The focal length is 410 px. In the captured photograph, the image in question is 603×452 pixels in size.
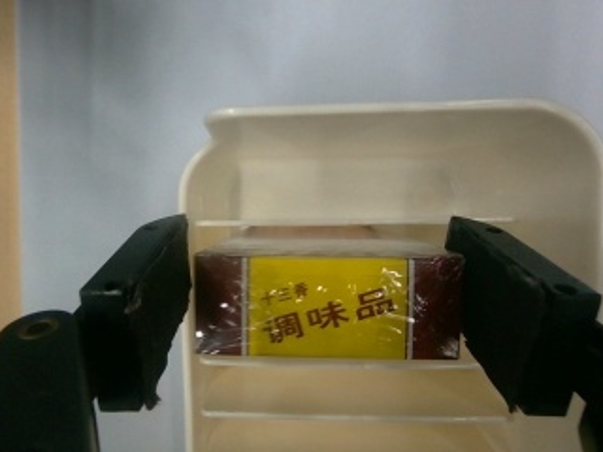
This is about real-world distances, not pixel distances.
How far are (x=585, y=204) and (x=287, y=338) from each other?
104 millimetres

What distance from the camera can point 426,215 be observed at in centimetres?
21.4

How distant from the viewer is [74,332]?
0.206 ft

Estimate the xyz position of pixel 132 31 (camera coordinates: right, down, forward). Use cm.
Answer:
(-9.1, -10.5, 21.3)

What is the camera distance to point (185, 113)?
217mm

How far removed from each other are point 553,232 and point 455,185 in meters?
0.072

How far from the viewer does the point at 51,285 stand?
0.734 feet

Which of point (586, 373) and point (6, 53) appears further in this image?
point (6, 53)

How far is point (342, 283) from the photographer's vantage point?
87 mm

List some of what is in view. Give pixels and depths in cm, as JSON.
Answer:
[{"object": "box", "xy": [328, 307], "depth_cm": 8.7}]

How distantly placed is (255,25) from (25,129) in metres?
0.139

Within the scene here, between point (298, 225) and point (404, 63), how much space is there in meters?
0.100

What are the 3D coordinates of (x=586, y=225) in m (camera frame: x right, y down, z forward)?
(0.087, 0.000, 0.131)

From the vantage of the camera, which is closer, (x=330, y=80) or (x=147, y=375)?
(x=147, y=375)

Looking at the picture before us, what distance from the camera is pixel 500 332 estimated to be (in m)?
0.081

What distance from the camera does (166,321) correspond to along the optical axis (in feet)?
0.269

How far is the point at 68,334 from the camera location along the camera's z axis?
62 mm
